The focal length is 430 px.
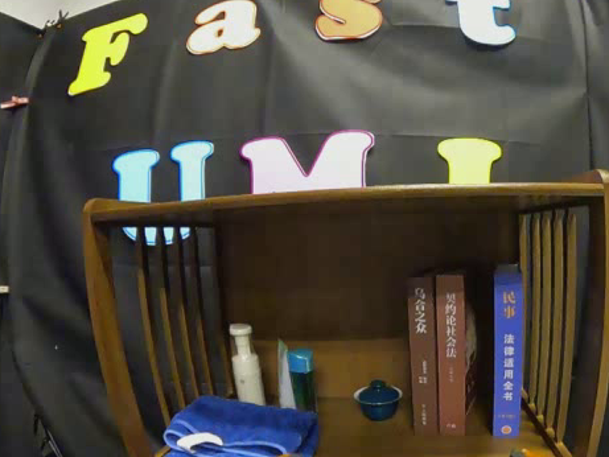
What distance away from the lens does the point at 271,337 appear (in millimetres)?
759

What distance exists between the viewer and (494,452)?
1.467 ft

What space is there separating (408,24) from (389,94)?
26.5 cm

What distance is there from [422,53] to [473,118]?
0.834 ft

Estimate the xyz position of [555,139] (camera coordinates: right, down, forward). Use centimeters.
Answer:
(64.5, -29.8, 99.5)

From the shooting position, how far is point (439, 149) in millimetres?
1039

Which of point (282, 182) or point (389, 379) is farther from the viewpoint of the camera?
point (282, 182)

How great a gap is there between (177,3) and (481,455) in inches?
60.88

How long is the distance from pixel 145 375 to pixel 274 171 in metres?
0.74

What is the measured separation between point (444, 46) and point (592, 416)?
1.09 metres

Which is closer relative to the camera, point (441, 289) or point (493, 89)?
point (441, 289)

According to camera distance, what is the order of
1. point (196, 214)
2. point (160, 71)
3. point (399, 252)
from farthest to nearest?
point (160, 71)
point (399, 252)
point (196, 214)

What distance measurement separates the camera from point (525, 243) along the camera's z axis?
622 millimetres

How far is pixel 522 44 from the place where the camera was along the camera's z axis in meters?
1.02

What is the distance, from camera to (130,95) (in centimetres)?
119.1

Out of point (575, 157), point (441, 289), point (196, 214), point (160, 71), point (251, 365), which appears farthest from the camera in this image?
point (160, 71)

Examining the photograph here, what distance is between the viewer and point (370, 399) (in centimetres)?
60.3

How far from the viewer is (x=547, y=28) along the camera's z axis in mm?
1009

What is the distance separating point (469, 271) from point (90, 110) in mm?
1229

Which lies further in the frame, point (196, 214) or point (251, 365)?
point (251, 365)

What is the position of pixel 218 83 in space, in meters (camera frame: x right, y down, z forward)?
(-0.259, -0.463, 1.143)

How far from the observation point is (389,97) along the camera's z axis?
1068 millimetres

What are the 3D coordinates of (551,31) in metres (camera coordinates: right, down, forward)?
(0.665, -0.710, 1.007)
